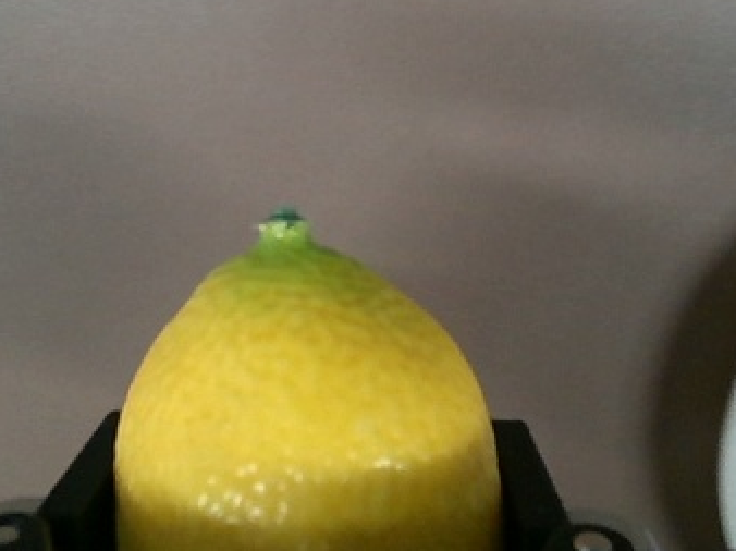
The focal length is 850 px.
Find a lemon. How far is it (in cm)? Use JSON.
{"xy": [308, 471], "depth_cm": 12.0}
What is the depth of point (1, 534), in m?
0.111
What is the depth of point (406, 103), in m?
0.265
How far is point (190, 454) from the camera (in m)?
0.124
